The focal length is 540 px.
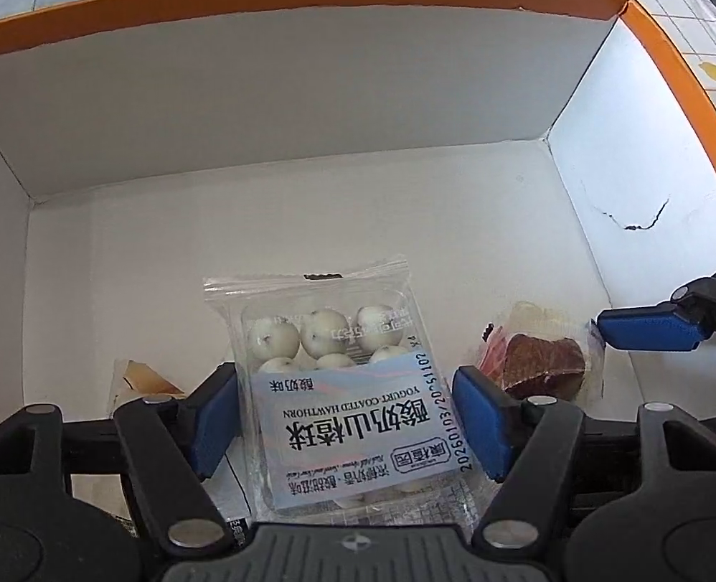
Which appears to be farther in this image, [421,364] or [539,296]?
[539,296]

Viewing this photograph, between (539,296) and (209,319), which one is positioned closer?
(209,319)

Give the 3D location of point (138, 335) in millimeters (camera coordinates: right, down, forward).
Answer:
(-96, 21, 221)

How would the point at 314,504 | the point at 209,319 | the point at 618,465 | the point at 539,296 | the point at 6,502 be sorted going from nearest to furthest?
1. the point at 6,502
2. the point at 618,465
3. the point at 314,504
4. the point at 209,319
5. the point at 539,296

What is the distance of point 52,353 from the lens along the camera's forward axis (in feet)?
0.692

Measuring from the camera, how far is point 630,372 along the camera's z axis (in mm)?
245

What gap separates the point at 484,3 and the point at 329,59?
0.068 m

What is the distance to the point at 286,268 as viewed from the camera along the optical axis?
0.243 metres

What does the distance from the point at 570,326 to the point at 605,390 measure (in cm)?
5.4

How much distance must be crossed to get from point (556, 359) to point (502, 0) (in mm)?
144

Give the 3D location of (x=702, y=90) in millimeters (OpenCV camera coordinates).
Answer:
(140, -78, 172)

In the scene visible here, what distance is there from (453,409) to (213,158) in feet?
0.563

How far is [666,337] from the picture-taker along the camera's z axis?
0.594ft

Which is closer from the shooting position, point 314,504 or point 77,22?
point 314,504

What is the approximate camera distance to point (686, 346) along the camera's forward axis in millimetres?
173

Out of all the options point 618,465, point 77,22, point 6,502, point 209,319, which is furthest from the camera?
point 209,319

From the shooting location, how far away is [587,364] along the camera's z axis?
0.194 meters

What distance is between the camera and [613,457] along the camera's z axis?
9.0 cm

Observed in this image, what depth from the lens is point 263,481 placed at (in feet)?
0.424

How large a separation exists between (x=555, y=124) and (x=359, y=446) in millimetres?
226

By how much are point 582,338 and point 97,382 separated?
205 millimetres

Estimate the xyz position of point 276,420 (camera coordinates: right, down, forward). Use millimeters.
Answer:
(-21, 34, 135)

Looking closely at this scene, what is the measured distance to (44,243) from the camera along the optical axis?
229 millimetres
